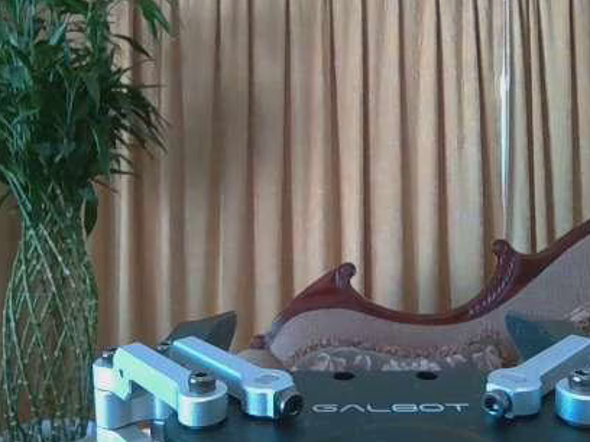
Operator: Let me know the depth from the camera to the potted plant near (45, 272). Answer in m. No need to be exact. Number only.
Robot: 1.99
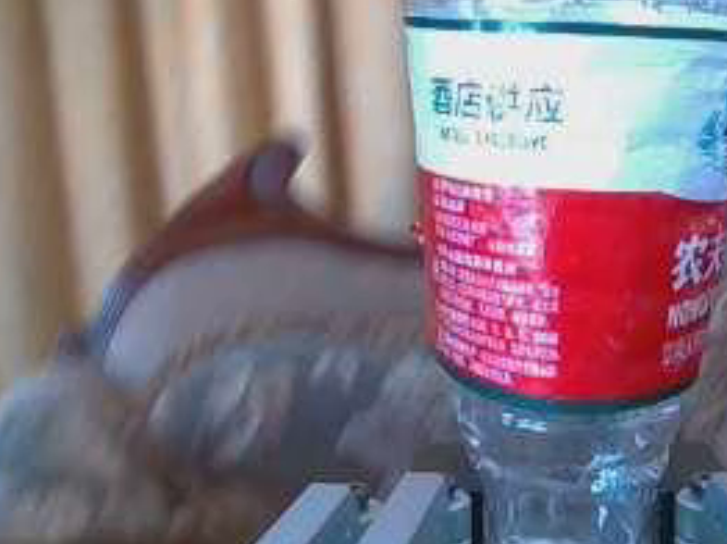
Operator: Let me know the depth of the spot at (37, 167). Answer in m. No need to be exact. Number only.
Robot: 2.18
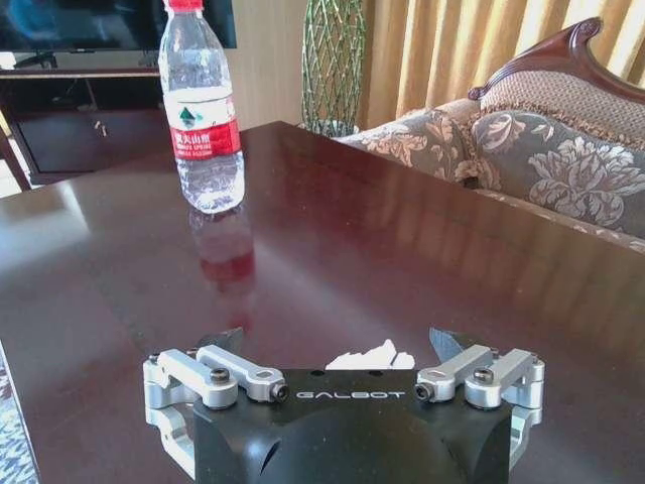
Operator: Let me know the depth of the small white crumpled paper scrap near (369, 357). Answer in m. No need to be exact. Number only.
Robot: 0.27
